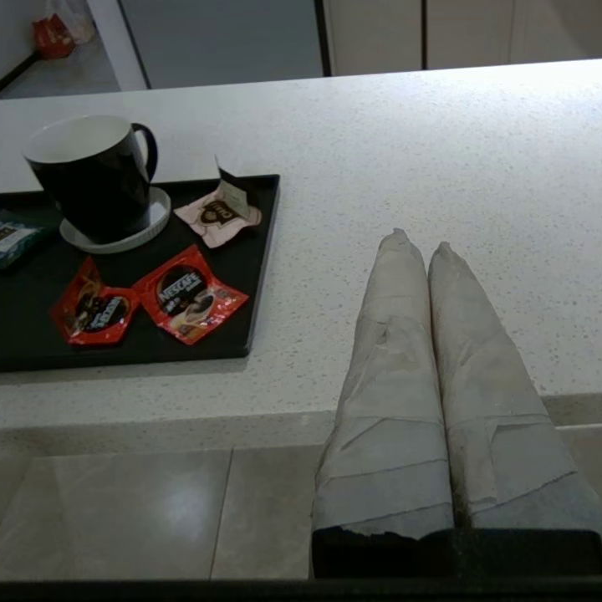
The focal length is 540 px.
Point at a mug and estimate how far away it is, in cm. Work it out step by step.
Pixel: (81, 153)
Endpoints: (75, 118), (132, 233)
Span in pixels = √((132 - 75)² + (233 - 118)²) = 128 px
Actual span ≈ 10.4 cm
Distance = focal length × actual span / span in pixels = 540 × 10.4 / 128 = 43.9 cm
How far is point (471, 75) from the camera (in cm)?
71.3
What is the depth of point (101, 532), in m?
1.151
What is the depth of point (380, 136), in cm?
60.3
